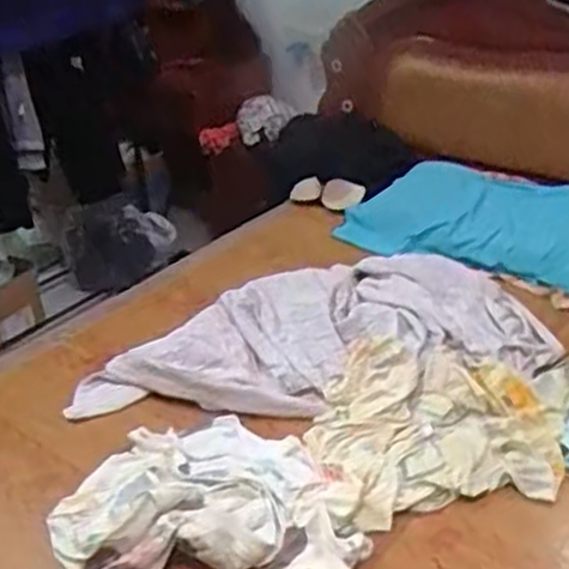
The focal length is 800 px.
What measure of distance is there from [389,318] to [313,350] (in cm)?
16.3

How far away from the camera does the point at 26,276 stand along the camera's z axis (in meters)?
2.379

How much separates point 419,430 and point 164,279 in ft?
2.330

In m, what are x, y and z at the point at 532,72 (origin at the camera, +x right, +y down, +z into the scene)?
(0.707, -0.604, 2.247)

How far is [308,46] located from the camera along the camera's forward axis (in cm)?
276.9

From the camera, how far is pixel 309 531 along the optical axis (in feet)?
3.849

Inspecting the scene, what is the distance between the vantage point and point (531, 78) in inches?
89.28

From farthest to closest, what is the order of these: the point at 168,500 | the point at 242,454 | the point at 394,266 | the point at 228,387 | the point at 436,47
the point at 436,47
the point at 394,266
the point at 228,387
the point at 242,454
the point at 168,500

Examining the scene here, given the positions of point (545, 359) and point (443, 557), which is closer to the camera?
point (443, 557)

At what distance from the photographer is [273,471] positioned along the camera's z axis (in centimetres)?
130.1

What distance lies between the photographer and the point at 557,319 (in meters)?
1.766

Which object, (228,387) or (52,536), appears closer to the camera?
(52,536)

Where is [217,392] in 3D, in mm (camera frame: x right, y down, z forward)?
(-123, 198, 1485)

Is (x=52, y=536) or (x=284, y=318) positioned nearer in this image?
(x=52, y=536)

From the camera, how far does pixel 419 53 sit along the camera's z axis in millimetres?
2310

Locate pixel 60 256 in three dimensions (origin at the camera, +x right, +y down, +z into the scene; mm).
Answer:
(-728, -90, 2612)

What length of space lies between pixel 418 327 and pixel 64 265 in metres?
1.446

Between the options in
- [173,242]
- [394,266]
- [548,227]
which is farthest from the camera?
[173,242]

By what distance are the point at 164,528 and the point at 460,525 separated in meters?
0.454

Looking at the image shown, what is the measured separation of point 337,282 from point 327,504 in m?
0.582

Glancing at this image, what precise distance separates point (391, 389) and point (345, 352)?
4.50 inches

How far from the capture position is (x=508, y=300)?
1.710m

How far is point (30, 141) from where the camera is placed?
202.9cm
